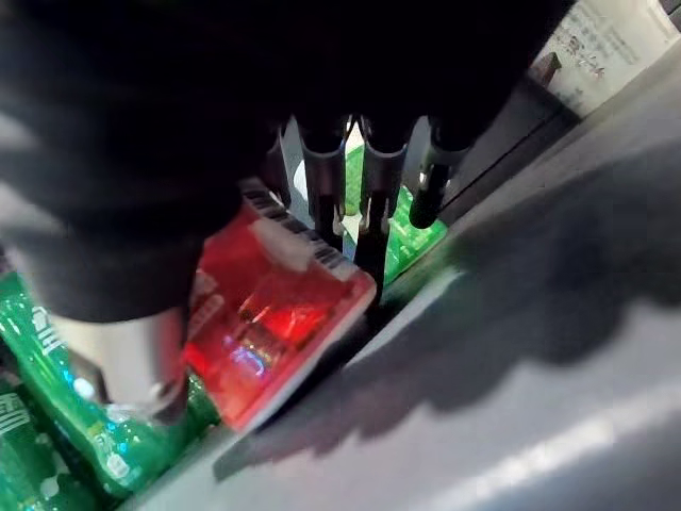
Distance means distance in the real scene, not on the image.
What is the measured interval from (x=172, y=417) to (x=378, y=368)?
0.06 metres

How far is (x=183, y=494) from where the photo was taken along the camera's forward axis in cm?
11.1

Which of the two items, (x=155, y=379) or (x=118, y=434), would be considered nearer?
(x=155, y=379)

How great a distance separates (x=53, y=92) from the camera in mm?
37

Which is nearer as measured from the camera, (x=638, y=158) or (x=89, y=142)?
(x=89, y=142)

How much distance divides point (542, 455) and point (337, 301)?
0.222 feet

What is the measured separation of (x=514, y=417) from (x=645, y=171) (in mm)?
68

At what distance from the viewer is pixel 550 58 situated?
0.954ft

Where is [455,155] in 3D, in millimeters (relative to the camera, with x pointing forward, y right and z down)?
(121, 47, -42)

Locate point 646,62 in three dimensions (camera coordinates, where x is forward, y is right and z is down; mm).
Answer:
(236, 238, -156)

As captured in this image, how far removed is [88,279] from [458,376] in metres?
0.07

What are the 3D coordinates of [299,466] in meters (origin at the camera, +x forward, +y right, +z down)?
(0.067, -0.007, 0.041)

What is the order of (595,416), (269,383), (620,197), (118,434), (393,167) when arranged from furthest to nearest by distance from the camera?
(118,434)
(393,167)
(269,383)
(620,197)
(595,416)

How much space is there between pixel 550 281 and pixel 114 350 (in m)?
0.09

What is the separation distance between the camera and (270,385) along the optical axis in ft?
0.30

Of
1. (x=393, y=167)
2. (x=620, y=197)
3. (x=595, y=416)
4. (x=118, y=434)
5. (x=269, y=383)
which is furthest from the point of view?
(x=118, y=434)

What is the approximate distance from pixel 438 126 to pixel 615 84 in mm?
274

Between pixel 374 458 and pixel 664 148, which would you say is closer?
pixel 374 458

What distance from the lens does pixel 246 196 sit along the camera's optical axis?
0.364 ft

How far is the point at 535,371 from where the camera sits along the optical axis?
44 millimetres

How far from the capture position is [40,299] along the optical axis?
0.199ft

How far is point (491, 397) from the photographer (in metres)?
0.05

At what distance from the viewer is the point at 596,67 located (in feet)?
0.87
